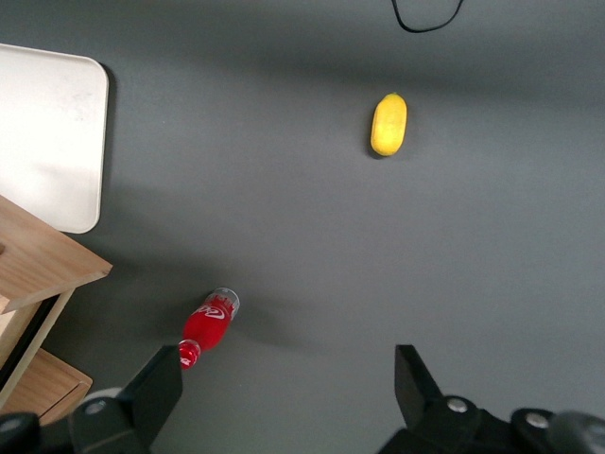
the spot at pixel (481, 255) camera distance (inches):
23.2
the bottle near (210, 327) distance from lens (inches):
18.6
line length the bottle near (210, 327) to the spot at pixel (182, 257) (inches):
6.3
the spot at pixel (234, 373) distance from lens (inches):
24.3
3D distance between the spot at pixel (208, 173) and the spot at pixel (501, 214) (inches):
18.5
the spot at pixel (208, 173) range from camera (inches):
22.5
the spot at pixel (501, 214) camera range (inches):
22.8
